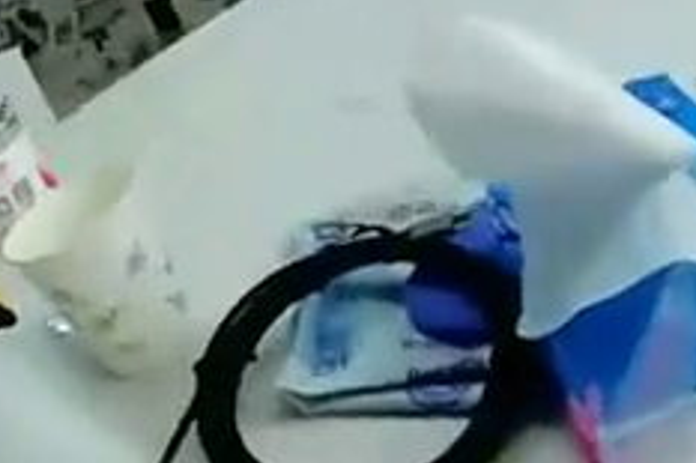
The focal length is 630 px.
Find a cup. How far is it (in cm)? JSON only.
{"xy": [82, 246], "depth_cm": 25.2}
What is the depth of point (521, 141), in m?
0.17
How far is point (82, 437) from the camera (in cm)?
27.3
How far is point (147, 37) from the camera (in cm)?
397.6
